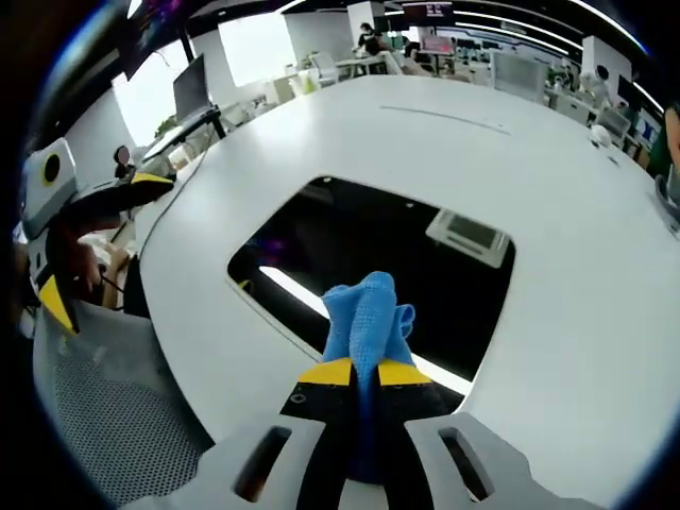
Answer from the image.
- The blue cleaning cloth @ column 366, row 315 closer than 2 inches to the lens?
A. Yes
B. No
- B
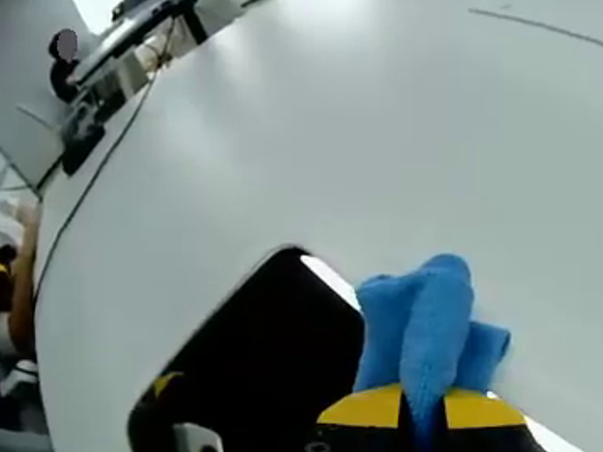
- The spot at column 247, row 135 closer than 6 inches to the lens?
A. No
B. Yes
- A
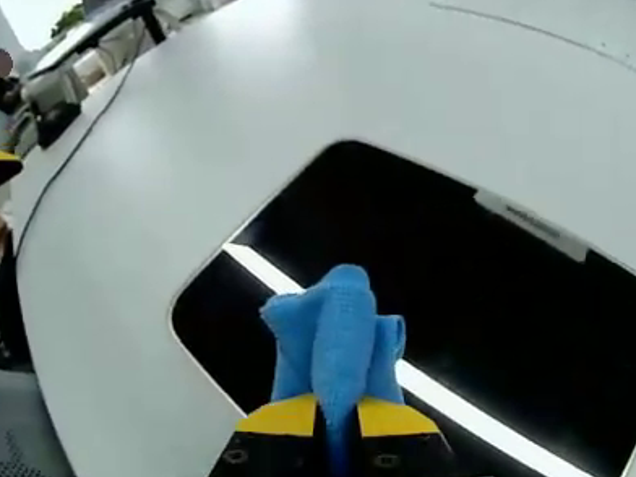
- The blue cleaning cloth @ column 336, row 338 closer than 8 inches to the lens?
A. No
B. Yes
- B
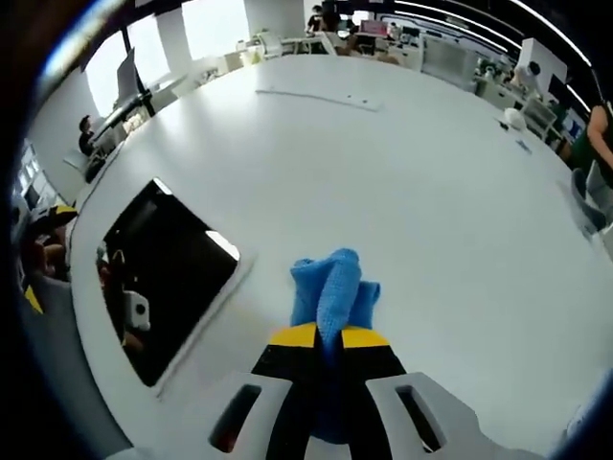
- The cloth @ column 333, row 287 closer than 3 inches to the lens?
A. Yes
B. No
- B
